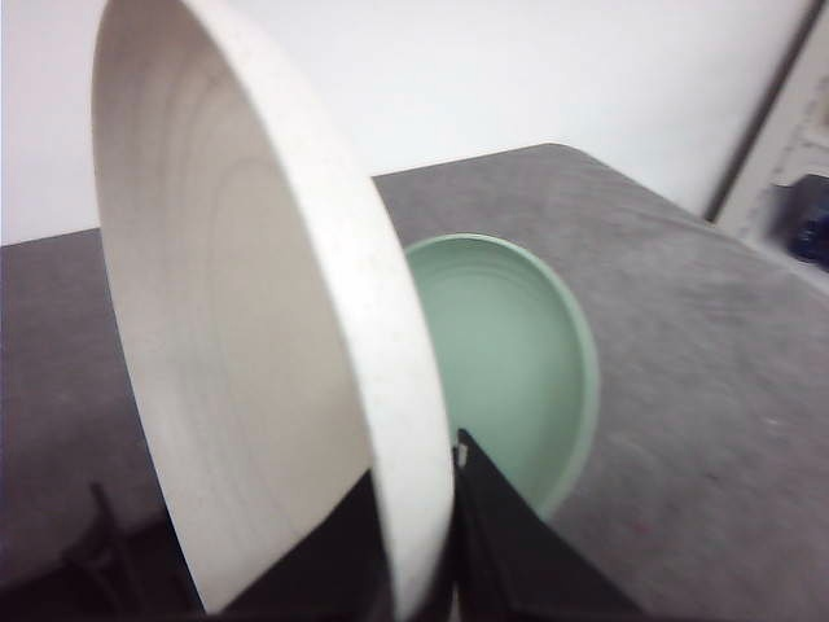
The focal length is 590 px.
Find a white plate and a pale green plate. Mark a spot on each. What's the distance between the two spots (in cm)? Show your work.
White plate: at (275, 337), depth ≈ 18.1 cm
Pale green plate: at (508, 324), depth ≈ 38.7 cm
Offset in the image plane ≈ 9.9 cm
Depth offset = 38.7 − 18.1 = 20.6 cm
Straight-line distance = √(offset in the image plane² + depth offset²) = √(9.9² + 20.6²) = 22.9 cm
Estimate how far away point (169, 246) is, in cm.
21.1
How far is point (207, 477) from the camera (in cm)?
22.5
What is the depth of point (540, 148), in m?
0.978
